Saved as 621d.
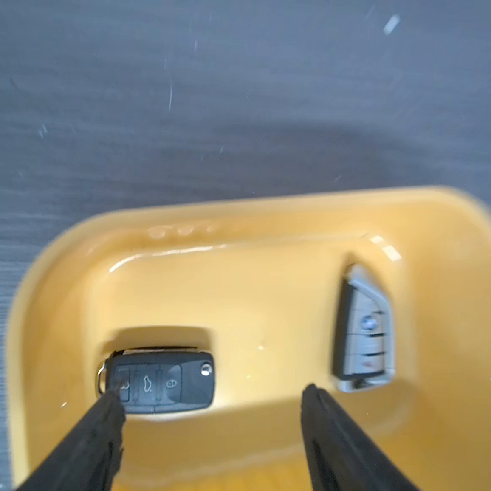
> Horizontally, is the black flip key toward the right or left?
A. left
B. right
A
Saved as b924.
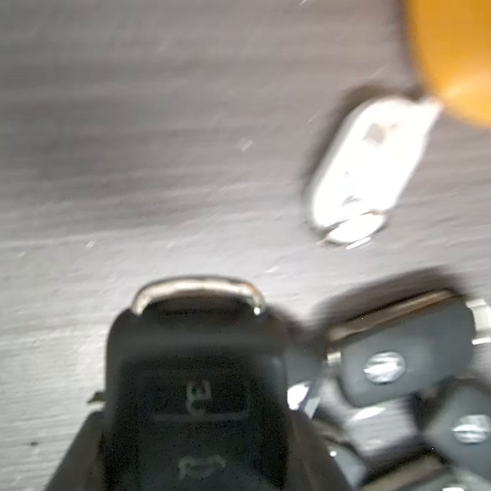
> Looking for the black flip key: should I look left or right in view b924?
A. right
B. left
A
